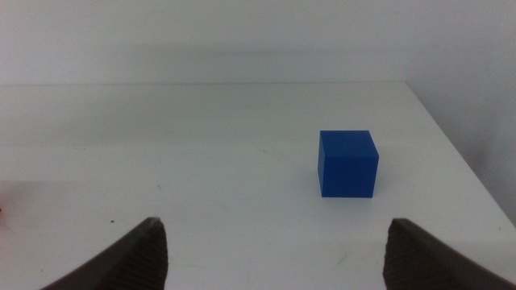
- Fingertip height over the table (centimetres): 16.0
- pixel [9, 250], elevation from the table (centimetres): 0.0
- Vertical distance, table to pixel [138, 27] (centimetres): 9.5
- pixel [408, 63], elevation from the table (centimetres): 3.3
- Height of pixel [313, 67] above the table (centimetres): 2.7
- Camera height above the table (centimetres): 25.0
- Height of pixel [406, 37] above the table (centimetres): 7.6
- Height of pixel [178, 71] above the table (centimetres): 2.1
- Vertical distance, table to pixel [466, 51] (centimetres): 5.3
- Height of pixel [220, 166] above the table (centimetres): 0.0
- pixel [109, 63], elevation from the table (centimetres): 3.4
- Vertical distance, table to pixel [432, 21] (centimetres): 10.1
